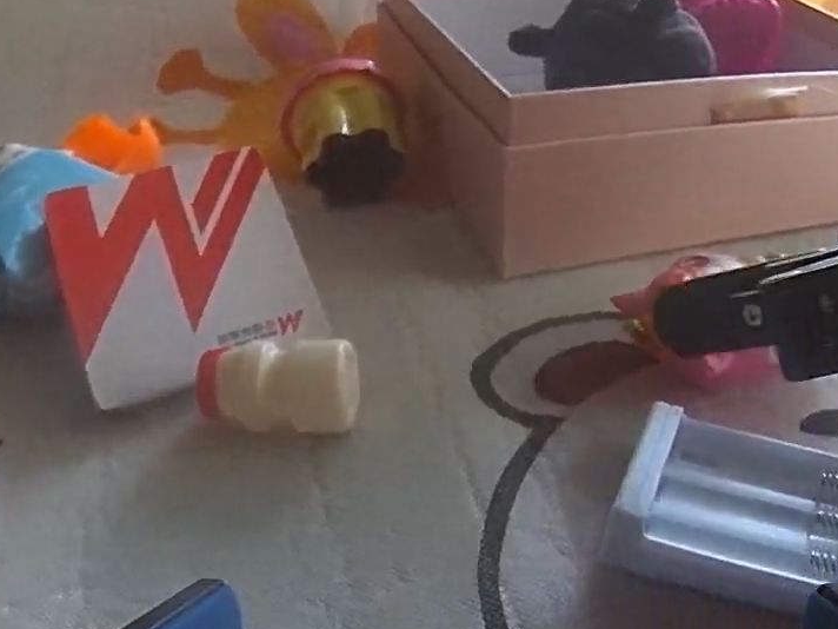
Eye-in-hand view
In camera terms, the target is the pink box at 584,174: what left/right, up/down and forward/back move should the black plush at 610,37 make to get there?
Options: 2 cm to the left, 8 cm up, 7 cm back | 2 cm to the left, 8 cm down, 7 cm back
Answer: 2 cm to the left, 8 cm down, 7 cm back
The pink box at 584,174 doesn't move. Which way, right or left, does the small white bottle need to travel in the image to reach it?
Options: left | right
Answer: right
The small white bottle doesn't move, so does the black plush have to travel farther from the camera or closer to the camera to get to it?
Options: farther | closer
Answer: closer
Is the small white bottle under 5 cm across?
Options: No | Yes
Answer: Yes
To get the small white bottle to the black plush, which way does it have to go in the frame: down or up?
Options: up | down
Answer: up
